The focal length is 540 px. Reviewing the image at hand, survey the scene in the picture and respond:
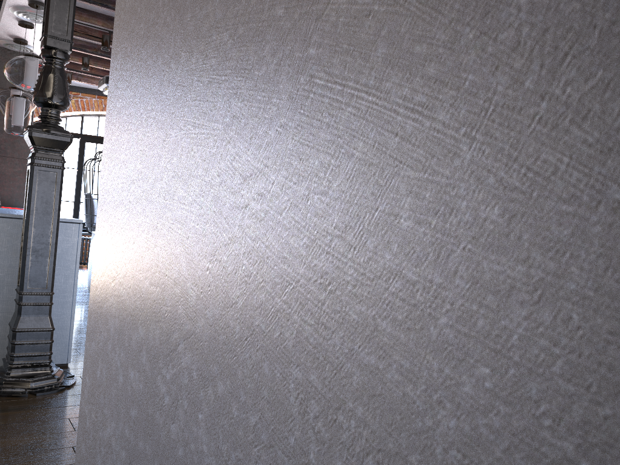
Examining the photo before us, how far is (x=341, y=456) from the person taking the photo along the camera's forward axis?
15.3 inches

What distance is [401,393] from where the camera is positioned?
344 mm

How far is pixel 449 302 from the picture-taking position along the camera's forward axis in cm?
32

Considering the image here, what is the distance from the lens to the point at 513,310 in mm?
281

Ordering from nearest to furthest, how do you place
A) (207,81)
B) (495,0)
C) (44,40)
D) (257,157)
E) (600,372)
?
(600,372), (495,0), (257,157), (207,81), (44,40)

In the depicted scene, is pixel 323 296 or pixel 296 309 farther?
pixel 296 309

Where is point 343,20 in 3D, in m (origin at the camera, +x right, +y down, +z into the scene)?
(0.03, -0.17, 0.43)

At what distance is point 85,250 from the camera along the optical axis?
808 cm

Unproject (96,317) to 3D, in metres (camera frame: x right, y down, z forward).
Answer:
(-0.41, 0.16, 1.03)

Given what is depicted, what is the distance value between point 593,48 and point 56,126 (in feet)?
9.28

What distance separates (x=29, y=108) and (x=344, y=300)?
4908 millimetres

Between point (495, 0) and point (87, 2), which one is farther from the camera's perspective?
point (87, 2)

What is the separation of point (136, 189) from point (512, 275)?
710mm

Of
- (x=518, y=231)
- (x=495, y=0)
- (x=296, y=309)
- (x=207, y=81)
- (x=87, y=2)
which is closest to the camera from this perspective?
(x=518, y=231)

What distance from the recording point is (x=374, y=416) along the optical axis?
0.36m

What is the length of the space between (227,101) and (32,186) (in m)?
2.39

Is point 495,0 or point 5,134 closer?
point 495,0

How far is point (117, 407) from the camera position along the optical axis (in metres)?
0.87

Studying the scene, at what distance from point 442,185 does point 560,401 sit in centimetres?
14

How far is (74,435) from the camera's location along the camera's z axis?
7.08ft

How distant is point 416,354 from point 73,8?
2.92 meters

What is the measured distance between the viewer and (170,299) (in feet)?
2.31

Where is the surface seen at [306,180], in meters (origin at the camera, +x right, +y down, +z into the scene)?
(0.00, -0.05, 0.45)
